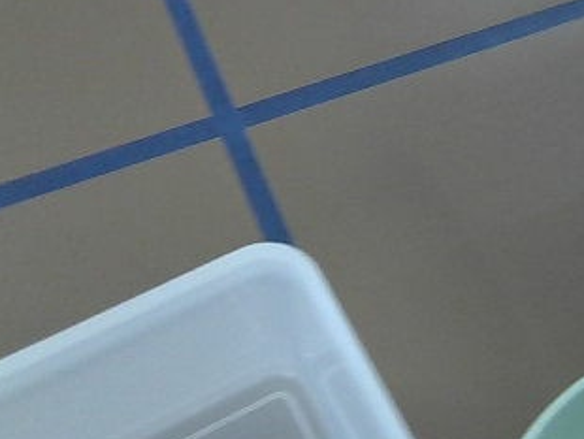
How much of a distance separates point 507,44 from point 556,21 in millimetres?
26

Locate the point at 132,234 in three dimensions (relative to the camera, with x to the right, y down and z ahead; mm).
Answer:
(-59, 5, 340)

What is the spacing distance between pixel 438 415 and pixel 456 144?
10.8cm

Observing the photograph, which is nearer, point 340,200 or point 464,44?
point 340,200

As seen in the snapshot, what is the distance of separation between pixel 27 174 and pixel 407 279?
15.1 cm

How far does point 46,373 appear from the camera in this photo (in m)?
0.321

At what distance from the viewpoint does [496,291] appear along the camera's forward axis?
323 millimetres

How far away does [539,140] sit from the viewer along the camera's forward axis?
0.346 m

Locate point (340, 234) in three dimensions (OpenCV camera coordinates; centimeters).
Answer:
(1.8, 0.6, 33.5)

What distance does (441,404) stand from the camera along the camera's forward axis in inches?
12.16

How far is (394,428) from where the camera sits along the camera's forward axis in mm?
306

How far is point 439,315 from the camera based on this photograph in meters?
0.321

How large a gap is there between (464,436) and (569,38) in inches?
6.89

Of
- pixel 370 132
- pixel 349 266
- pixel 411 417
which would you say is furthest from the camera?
pixel 370 132

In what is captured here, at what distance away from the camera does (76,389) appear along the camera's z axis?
31.8 centimetres

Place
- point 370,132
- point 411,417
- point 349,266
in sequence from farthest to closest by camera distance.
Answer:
point 370,132 > point 349,266 > point 411,417

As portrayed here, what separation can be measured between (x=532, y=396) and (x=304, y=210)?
11.0 cm

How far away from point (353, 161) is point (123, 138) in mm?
91

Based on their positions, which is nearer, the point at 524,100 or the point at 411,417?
the point at 411,417

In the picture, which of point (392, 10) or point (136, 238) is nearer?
point (136, 238)

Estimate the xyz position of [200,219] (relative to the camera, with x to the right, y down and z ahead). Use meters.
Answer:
(-0.034, 0.000, 0.341)

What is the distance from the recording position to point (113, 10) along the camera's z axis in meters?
0.380

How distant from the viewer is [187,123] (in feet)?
1.173
